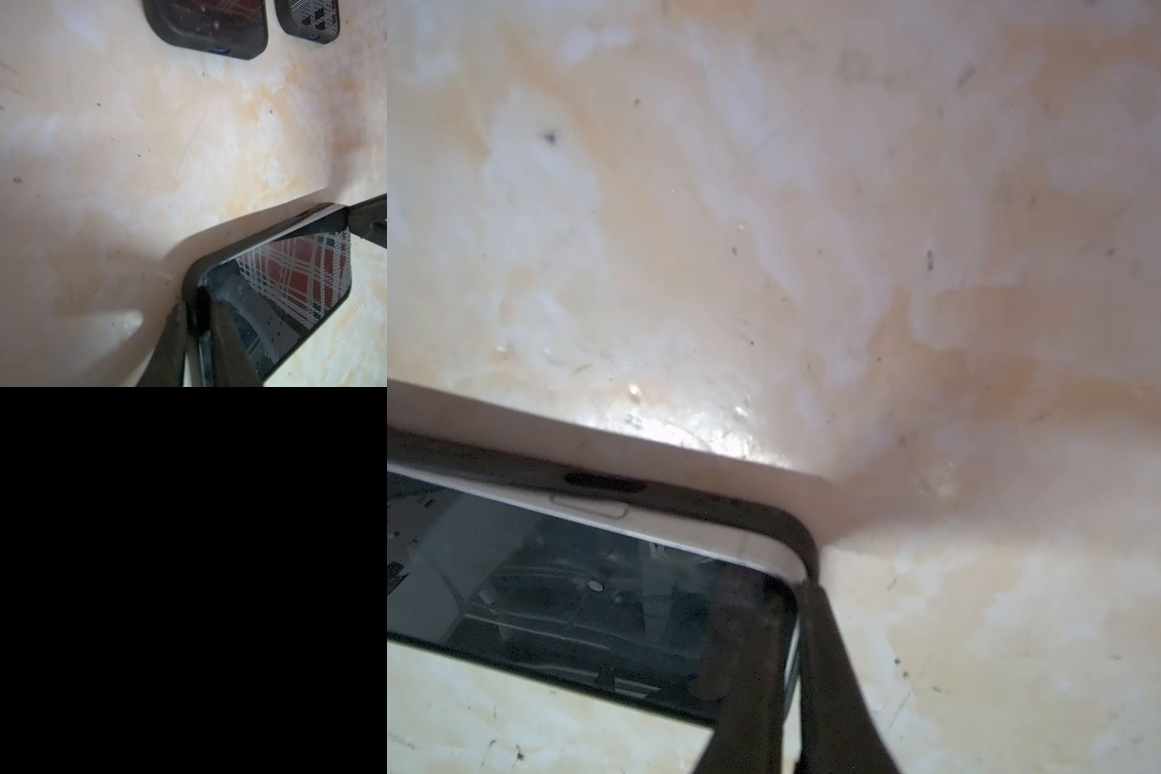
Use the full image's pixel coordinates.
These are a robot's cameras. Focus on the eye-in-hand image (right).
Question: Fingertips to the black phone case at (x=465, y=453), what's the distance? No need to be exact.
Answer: Looks like 0.08 metres.

